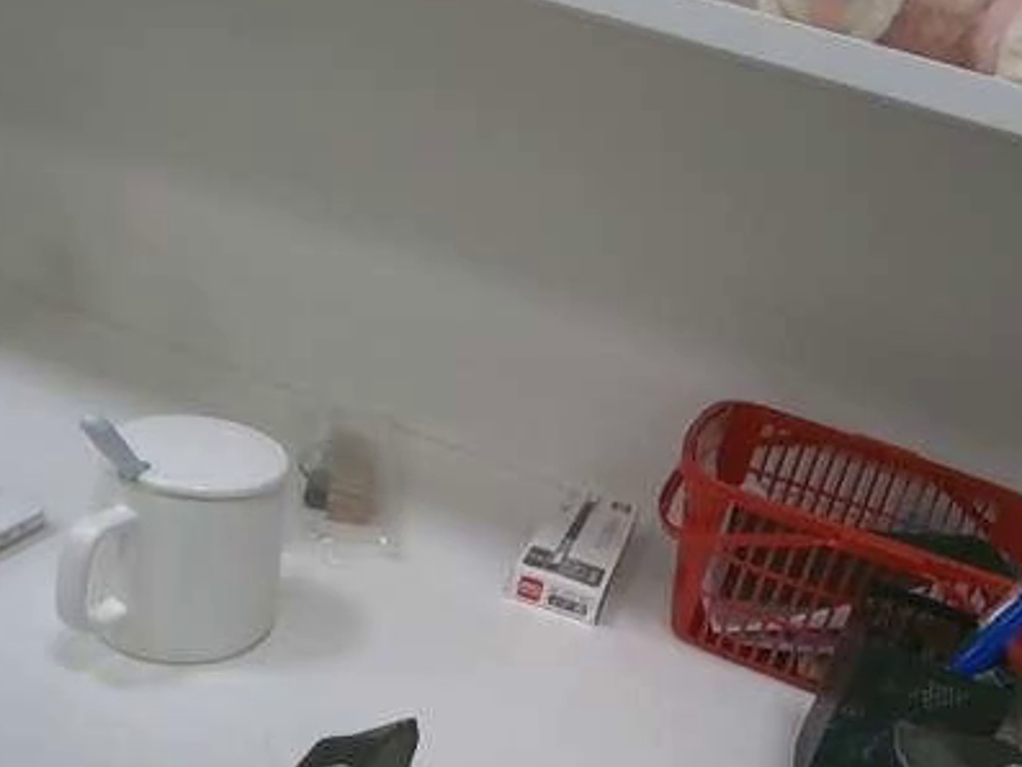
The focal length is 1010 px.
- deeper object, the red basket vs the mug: The red basket
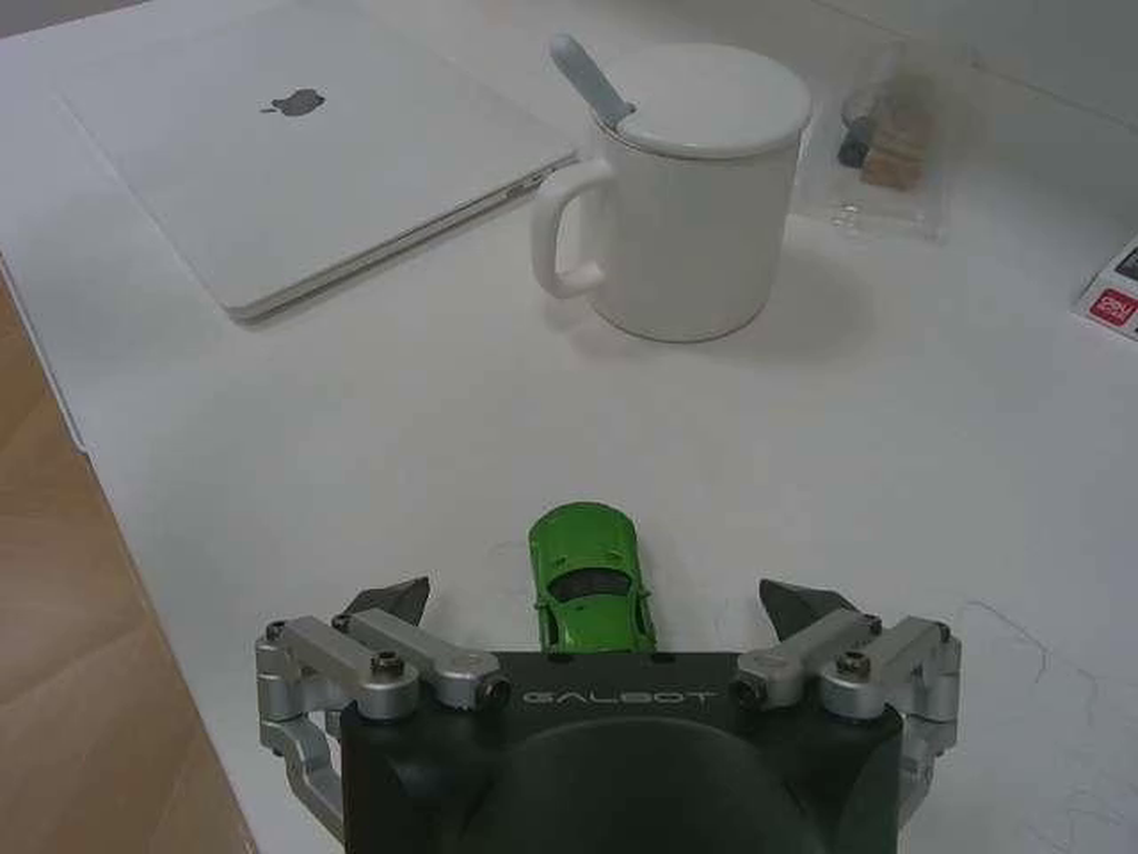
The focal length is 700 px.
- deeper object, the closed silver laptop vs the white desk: The closed silver laptop
